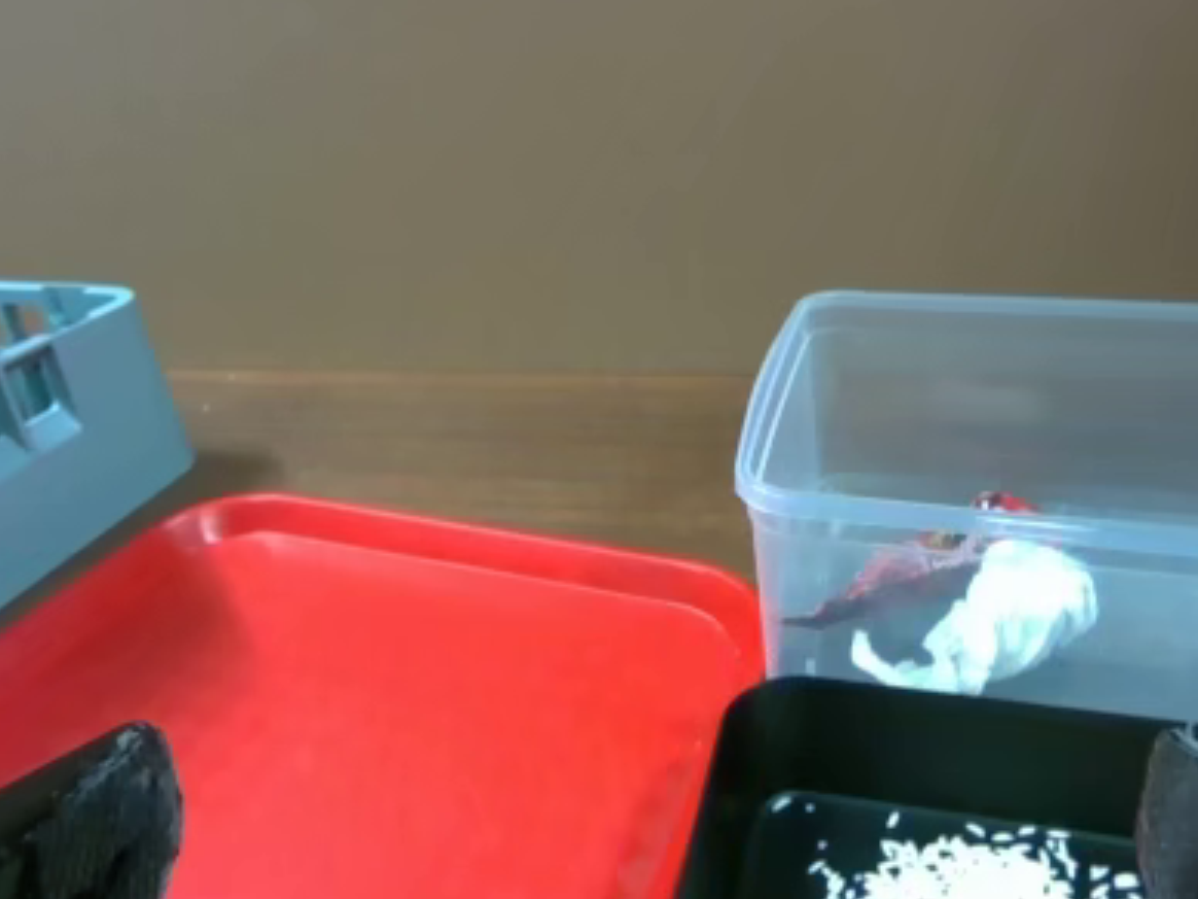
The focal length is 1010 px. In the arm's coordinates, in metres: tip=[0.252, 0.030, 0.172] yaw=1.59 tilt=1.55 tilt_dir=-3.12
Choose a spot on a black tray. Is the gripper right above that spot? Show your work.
Black tray: at (841, 752)
Spot straight below the gripper: below the picture
Offset right in the picture ≈ 0.050 m
Offset up in the picture ≈ 0.171 m
Picture right, in the arm's axes = (cos(yaw), sin(yaw)) = (cos(1.59), sin(1.59)) = (-0.019, 1.000)
Picture up, in the arm's axes = (-sin(yaw), cos(yaw)) = (-1.000, -0.019)
Move = offset right * picture right + offset up * picture up = 0.050 * (-0.019, 1.000) + 0.171 * (-1.000, -0.019) = (-0.172, 0.047) m
Goal = tip + move = (0.252, 0.030) + (-0.172, 0.047) = (0.080, 0.077) m
Distance to move = sqrt((-0.172)^2 + 0.047^2) = 0.178 m
Lined up (within 0.02 m)? 0.178 >= 0.02, so no
